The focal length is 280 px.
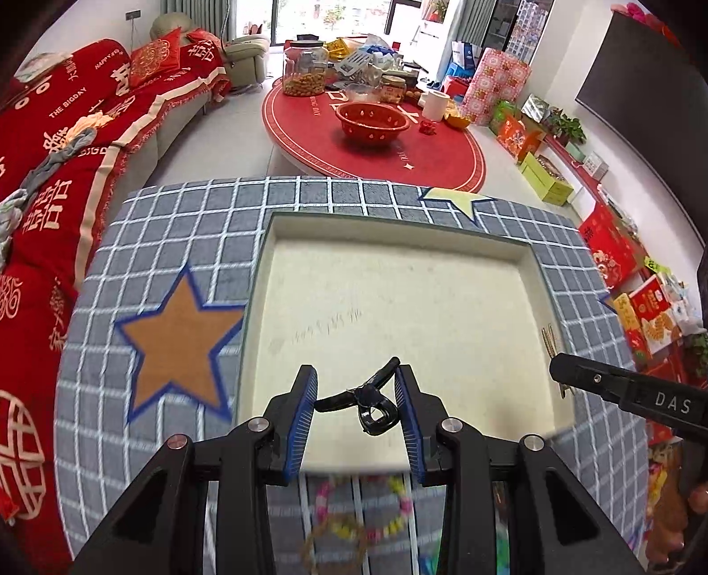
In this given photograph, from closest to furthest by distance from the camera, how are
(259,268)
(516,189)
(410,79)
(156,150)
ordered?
(259,268) < (410,79) < (156,150) < (516,189)

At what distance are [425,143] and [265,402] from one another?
727mm

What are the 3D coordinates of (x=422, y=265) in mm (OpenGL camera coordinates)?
(69, 23, -271)

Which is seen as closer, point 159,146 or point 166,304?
point 166,304

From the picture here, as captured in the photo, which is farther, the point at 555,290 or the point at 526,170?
the point at 526,170

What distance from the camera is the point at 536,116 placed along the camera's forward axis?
1.63 m

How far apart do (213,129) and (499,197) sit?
5.942 feet

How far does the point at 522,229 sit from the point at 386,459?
1.142ft

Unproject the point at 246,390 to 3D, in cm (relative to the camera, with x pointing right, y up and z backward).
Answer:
(-7.5, -7.1, -17.2)

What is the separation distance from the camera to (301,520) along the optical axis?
14.1 centimetres

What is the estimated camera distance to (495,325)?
246mm

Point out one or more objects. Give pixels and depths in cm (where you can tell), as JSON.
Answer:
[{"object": "shallow cream square tray", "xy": [398, 301], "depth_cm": 24.4}, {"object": "beige metal hair clip", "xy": [552, 343], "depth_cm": 22.7}, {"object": "blurred pastel bead bracelet", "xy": [367, 510]}, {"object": "thin brown ring bracelet", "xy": [333, 544]}, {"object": "red perforated bowl", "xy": [372, 122]}, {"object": "black plastic hair clip", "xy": [367, 401], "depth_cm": 11.4}]

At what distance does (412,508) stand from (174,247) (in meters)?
0.33

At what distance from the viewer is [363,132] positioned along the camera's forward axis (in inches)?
21.55

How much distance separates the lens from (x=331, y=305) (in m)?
0.23

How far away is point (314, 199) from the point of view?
0.31m

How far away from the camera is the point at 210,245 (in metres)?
0.26

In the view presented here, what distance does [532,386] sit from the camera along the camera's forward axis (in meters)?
0.22
